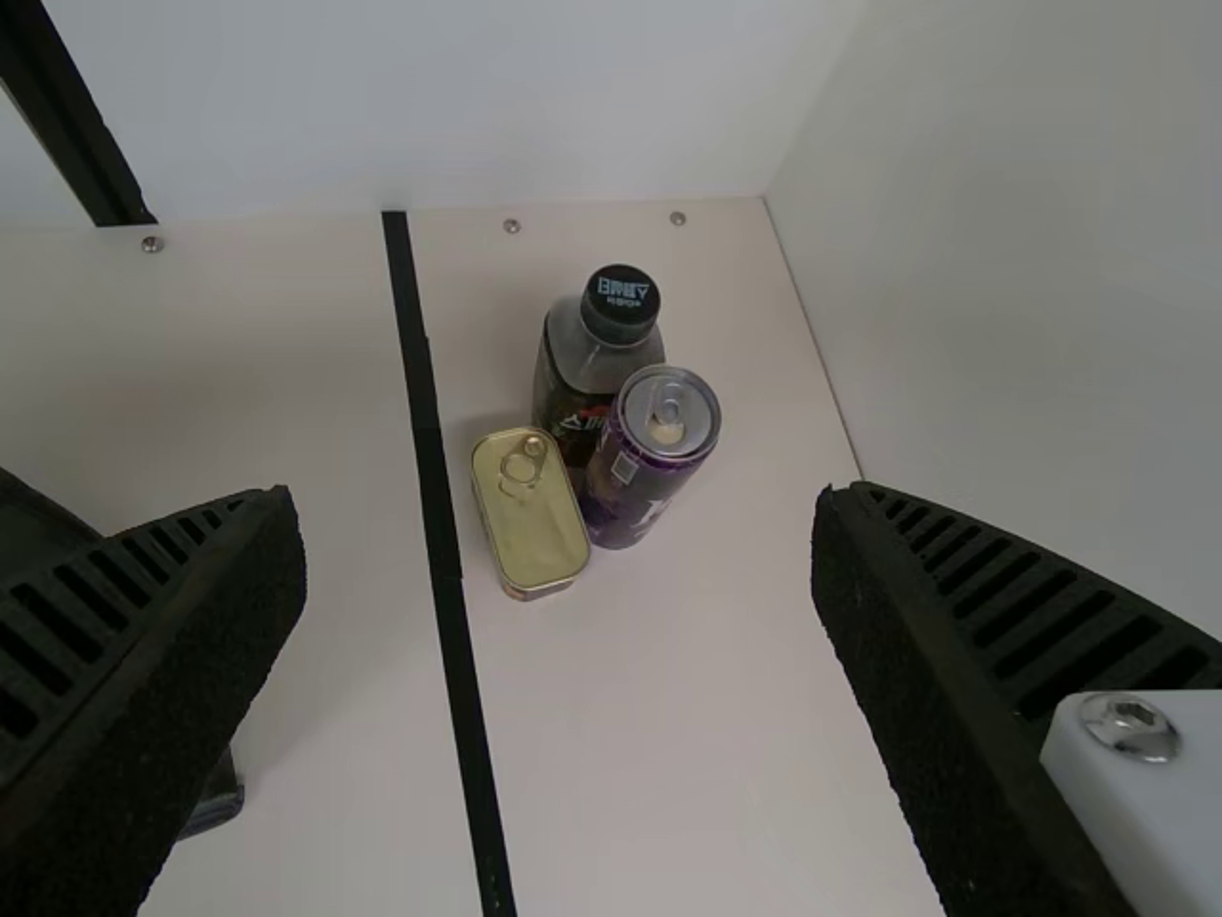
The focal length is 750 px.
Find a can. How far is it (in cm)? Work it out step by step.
Location: (663, 421)
Endpoints: (601, 437), (687, 479)
Apparent span = √((687 - 601)² + (479 - 437)²) = 96 px
True span ≈ 4.9 cm
Depth = focal length × true span / apparent span = 750 × 4.9 / 96 = 38.3 cm
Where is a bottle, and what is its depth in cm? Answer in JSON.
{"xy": [600, 335], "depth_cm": 39.3}
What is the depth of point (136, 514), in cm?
45.5
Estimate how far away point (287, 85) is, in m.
0.458
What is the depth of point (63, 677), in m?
0.072
